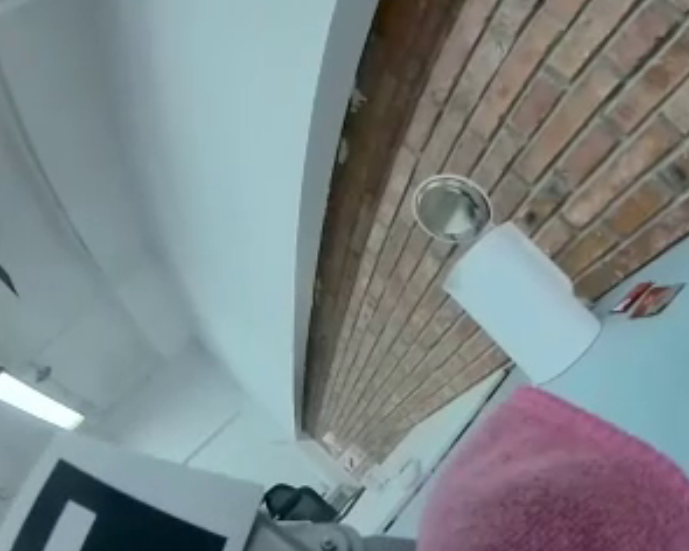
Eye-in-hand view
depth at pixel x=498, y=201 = 67 cm
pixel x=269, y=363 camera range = 228 cm
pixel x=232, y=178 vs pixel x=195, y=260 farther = Pixel x=195, y=260
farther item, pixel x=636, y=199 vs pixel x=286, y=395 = Pixel x=286, y=395
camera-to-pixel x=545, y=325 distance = 43 cm
